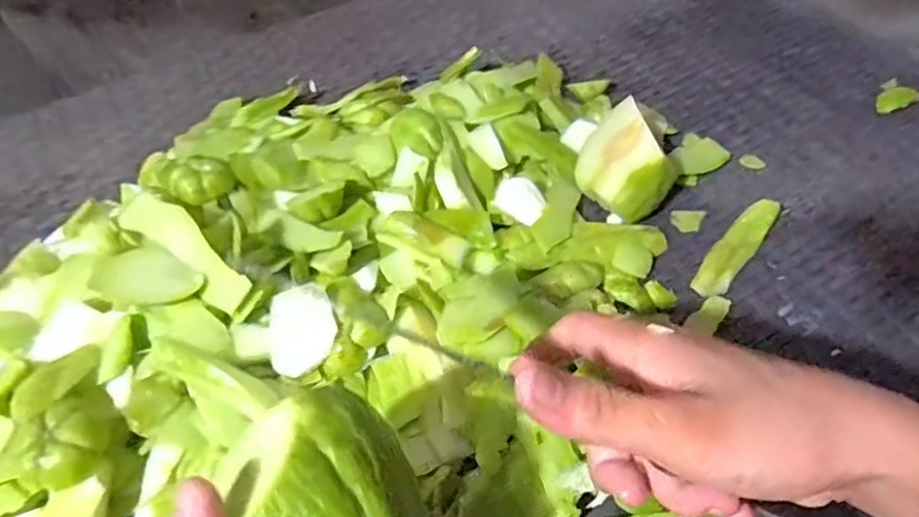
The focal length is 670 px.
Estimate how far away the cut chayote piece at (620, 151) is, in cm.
47.3
